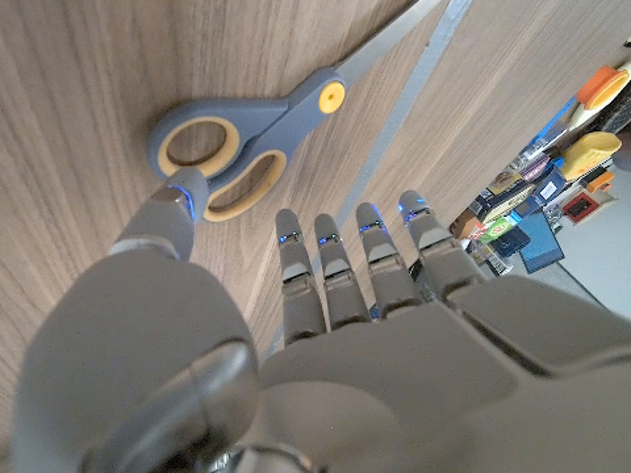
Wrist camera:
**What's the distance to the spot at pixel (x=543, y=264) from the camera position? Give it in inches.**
The depth is 50.4in.

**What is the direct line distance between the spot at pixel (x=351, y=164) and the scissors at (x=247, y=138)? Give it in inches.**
Somewhere around 4.4in.

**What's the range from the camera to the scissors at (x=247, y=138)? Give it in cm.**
I'd say 16.3cm.

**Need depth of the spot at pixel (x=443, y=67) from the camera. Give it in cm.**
That's 22.6cm.

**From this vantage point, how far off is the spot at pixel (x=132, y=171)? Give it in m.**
Around 0.150m.

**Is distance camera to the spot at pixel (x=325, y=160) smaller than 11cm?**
No

